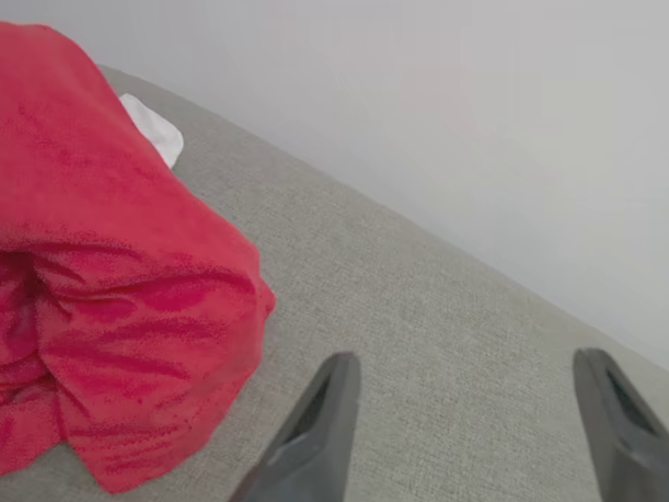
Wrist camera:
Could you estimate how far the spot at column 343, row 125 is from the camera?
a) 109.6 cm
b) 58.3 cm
b) 58.3 cm
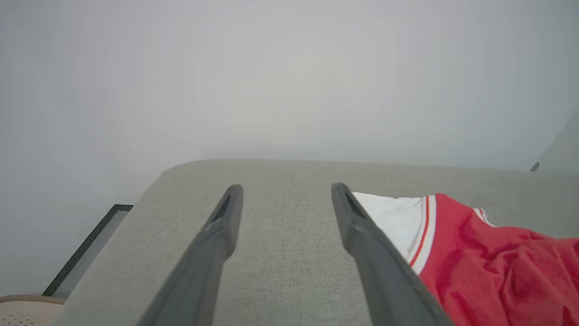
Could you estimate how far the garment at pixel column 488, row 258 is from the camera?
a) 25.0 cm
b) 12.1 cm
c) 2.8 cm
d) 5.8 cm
a) 25.0 cm
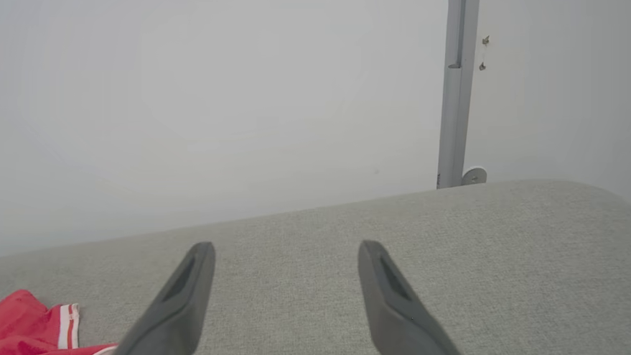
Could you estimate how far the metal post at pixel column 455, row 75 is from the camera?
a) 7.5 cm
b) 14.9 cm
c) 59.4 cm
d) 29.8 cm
c) 59.4 cm
